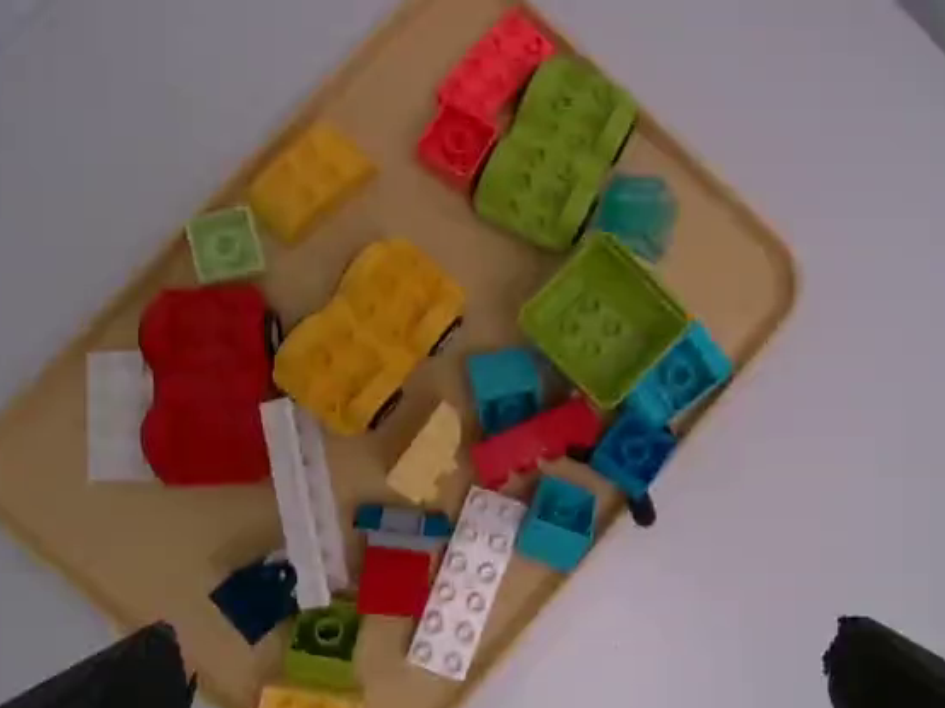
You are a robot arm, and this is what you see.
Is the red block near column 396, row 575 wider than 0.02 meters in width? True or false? true
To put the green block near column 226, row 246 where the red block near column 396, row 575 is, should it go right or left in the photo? right
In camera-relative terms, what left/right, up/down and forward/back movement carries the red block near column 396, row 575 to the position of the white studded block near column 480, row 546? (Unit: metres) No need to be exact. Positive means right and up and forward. (+0.04, +0.01, +0.02)
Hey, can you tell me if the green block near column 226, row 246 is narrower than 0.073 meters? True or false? true
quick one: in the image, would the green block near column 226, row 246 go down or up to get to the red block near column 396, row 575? down
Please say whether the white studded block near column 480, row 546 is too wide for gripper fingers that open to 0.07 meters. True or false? false
